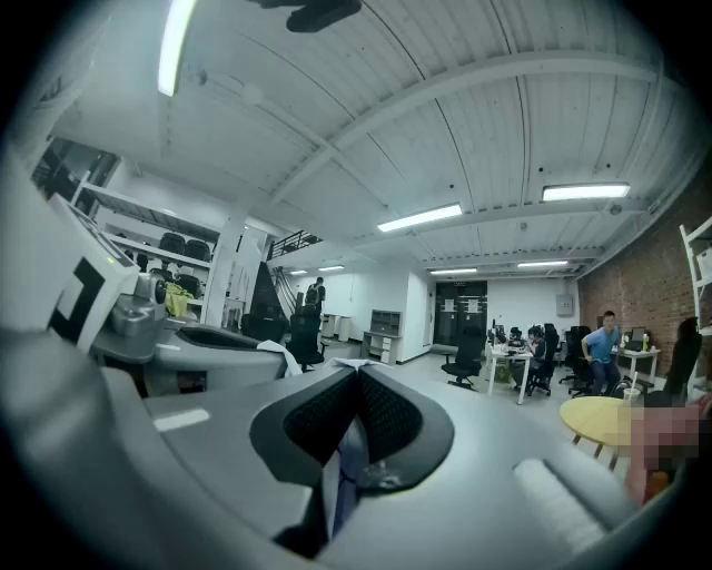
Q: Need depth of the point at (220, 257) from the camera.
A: Close to 187 centimeters.
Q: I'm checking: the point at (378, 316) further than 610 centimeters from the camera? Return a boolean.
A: false
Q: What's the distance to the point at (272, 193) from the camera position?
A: 236 centimeters, roughly.
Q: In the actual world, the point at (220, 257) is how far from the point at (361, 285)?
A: About 364 centimeters, straight-line.
